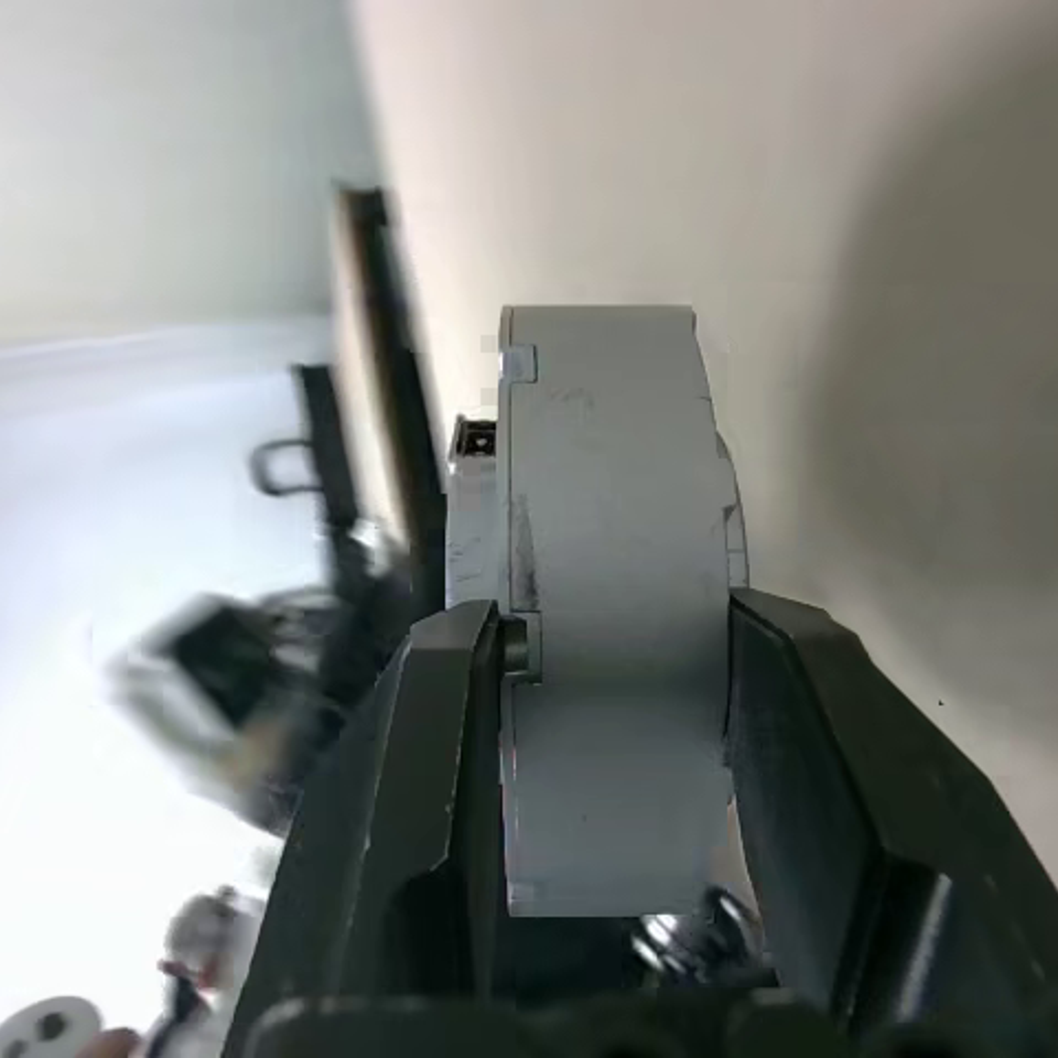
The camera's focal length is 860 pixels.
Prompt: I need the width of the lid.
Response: 2.4 centimetres

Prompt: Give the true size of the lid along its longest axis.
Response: 7.9 centimetres

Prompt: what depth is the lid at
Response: 9.8 centimetres

